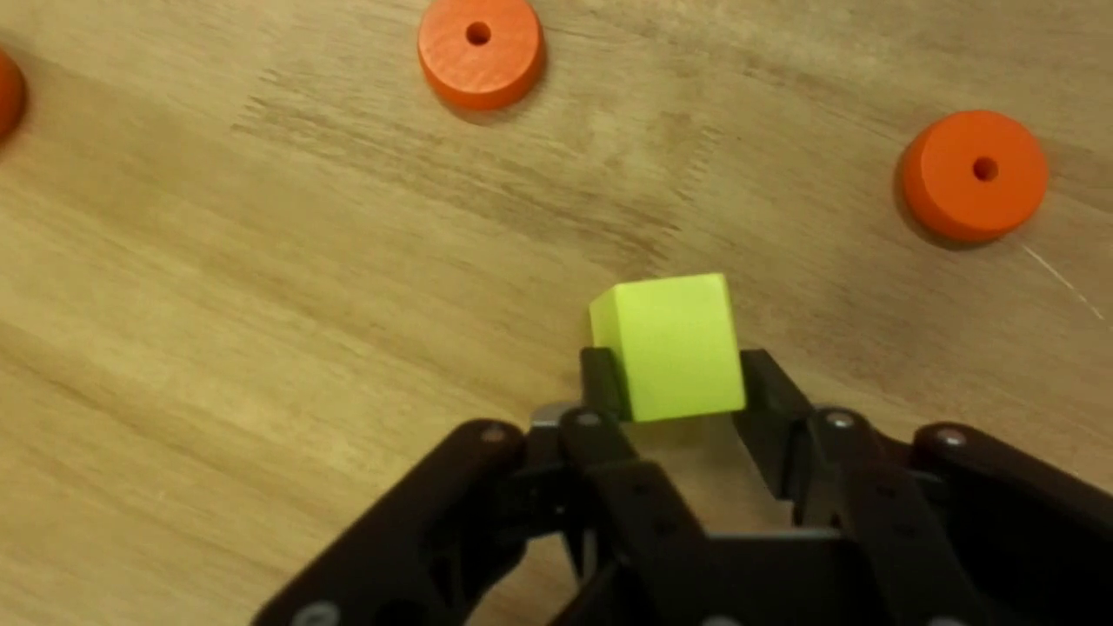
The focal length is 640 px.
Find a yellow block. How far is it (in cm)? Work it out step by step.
Pixel: (676, 334)
Endpoints: (656, 279), (675, 417)
Span in the image = √((675 - 656)² + (417 - 279)²) = 139 px
Actual span ≈ 3.3 cm
Distance from the camera = focal length · actual span / span in the image = 640 · 3.3 / 139 = 15.2 cm
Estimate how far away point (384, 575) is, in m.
0.086
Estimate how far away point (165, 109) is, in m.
0.193
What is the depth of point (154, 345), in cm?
18.4
